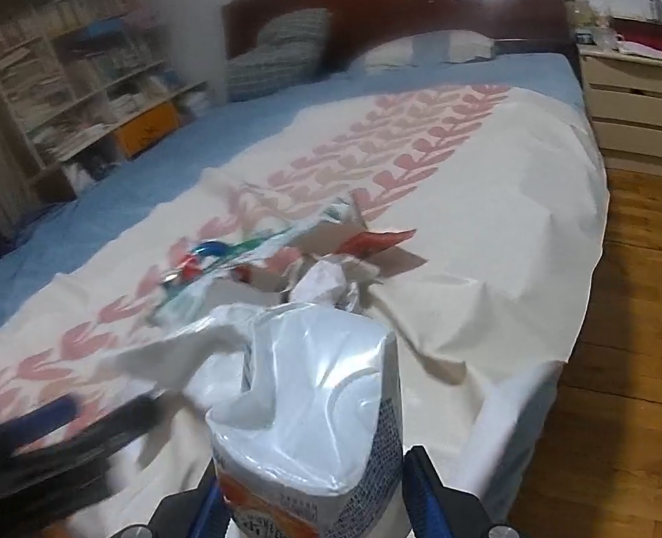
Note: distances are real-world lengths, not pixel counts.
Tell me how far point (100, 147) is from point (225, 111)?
0.76 meters

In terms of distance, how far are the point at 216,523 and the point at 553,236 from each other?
0.37 meters

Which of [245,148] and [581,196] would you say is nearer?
[581,196]

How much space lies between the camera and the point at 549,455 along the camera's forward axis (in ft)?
2.11

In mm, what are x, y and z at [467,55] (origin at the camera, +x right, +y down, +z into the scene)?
(504, -829, 1389)

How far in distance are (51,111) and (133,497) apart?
2454 millimetres

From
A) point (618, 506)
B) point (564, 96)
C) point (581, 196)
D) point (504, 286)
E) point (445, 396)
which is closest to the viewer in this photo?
point (445, 396)

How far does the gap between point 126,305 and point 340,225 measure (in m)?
0.35

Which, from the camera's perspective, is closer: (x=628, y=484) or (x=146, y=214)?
(x=628, y=484)

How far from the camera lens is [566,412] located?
705mm

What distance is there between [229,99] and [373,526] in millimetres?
2172

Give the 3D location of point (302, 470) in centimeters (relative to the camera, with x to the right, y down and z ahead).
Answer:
(-0.6, 4.1, 8.0)

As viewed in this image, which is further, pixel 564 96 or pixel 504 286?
pixel 564 96

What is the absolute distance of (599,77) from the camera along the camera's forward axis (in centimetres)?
125.9

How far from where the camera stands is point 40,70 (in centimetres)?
178.0

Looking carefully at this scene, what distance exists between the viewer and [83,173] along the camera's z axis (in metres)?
1.92

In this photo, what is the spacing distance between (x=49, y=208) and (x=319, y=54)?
5.091 feet

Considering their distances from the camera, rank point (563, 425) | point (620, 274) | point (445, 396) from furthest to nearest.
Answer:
point (620, 274)
point (563, 425)
point (445, 396)

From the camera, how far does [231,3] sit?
211.9 centimetres

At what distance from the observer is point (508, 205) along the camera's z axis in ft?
1.34

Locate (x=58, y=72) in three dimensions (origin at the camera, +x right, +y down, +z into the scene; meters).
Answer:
(-1.525, -1.234, 1.883)

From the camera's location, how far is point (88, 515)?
19.8 cm

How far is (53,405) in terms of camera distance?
23.0 cm
